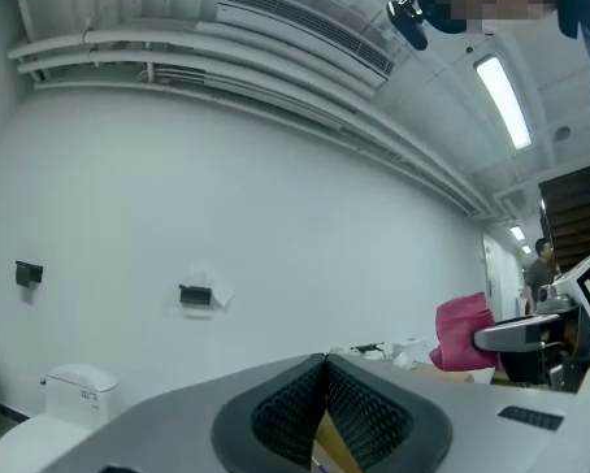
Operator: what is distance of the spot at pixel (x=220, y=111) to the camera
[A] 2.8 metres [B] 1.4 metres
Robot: B
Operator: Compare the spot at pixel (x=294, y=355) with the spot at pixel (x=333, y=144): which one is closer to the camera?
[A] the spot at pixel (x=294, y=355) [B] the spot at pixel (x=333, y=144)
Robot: A
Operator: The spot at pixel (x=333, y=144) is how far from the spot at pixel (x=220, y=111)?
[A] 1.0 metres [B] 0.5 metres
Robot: A
